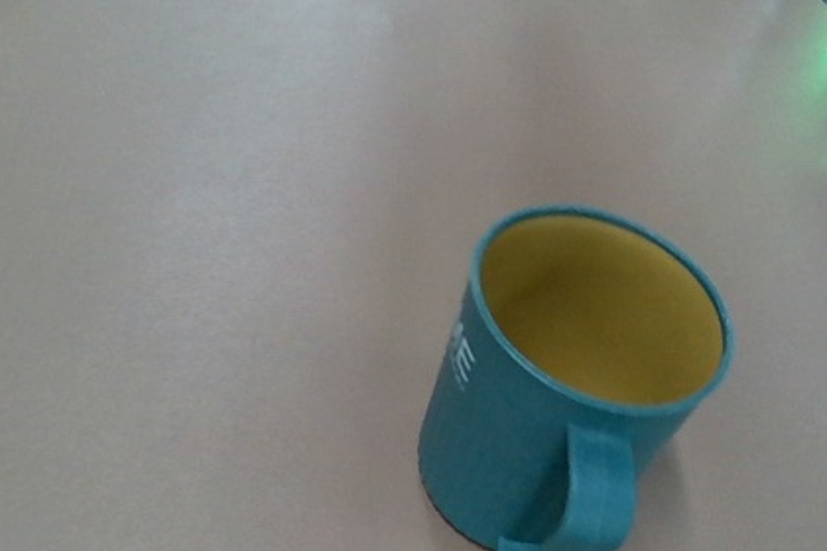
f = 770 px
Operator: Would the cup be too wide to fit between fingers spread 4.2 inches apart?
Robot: No
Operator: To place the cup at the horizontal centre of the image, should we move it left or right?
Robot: left
